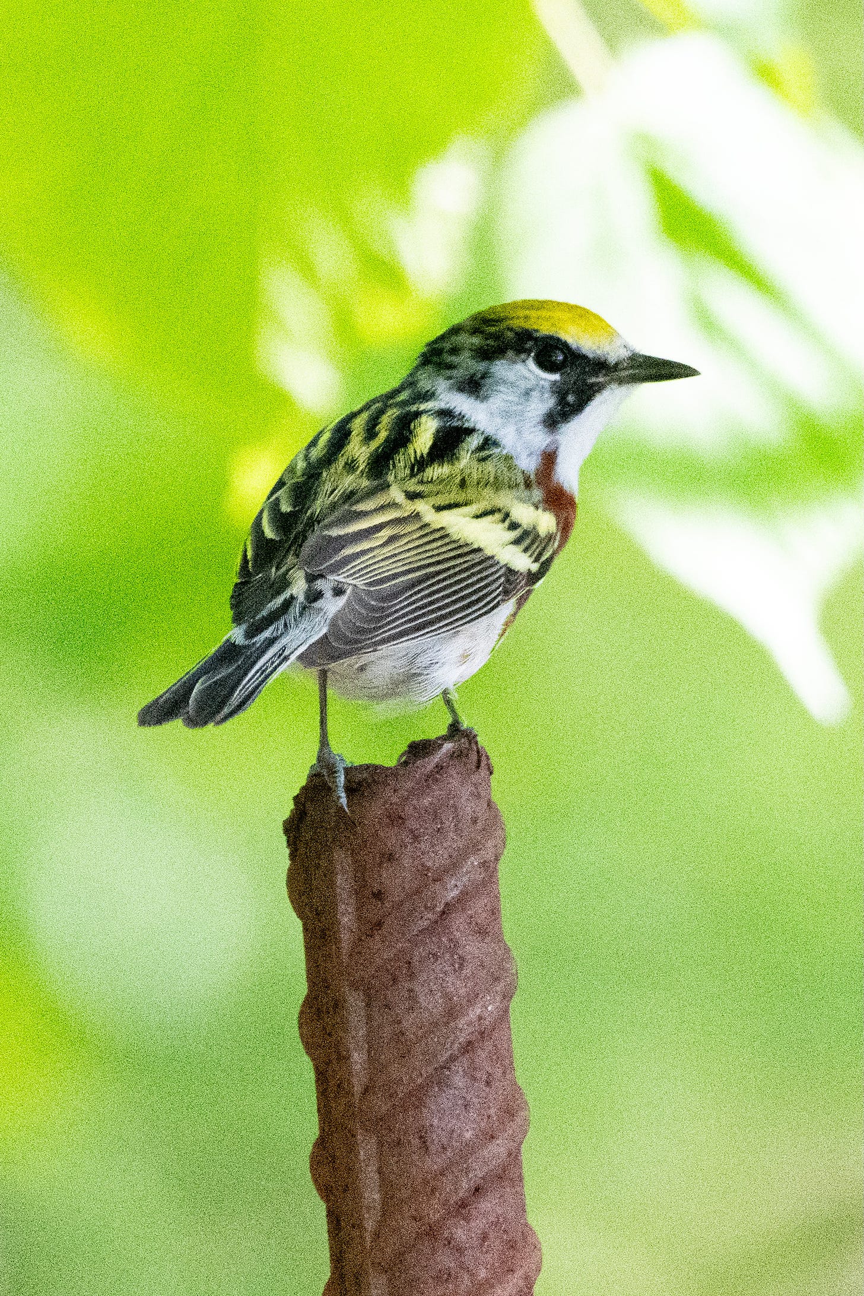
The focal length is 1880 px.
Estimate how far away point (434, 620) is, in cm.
31.2
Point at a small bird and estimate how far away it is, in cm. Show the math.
Pixel: (419, 518)
Edge pixels: (201, 724), (605, 324)
Size in the image = sqrt((605 - 201)^2 + (724 - 324)^2) = 569 px
Real size ≈ 9.8 cm
Distance from the camera = focal length * real size / size in the image = 1880 * 9.8 / 569 = 32.4 cm
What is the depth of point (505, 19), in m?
0.393
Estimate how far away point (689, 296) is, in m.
0.408
